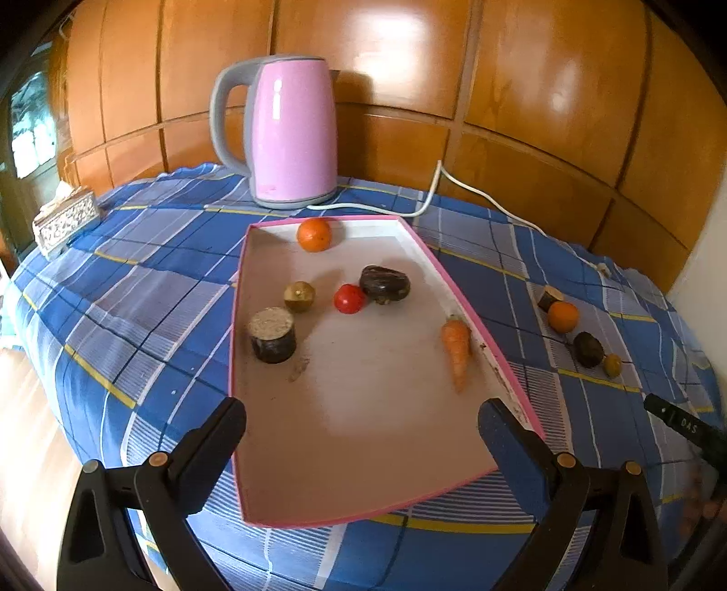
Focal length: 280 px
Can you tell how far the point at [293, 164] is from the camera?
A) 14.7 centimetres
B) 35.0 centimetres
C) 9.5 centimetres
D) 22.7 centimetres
B)
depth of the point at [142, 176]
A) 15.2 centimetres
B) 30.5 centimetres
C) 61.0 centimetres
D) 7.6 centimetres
C)
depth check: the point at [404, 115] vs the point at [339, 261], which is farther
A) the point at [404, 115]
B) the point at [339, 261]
A)
